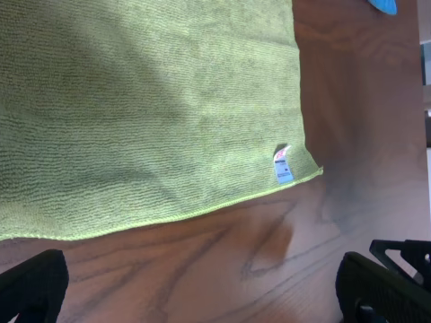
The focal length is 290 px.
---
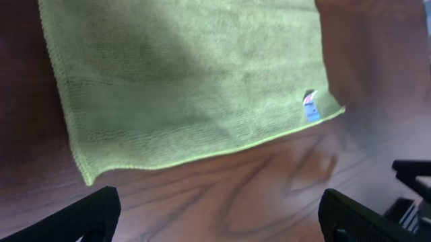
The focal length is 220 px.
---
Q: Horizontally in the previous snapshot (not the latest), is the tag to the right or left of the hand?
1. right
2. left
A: 1. right
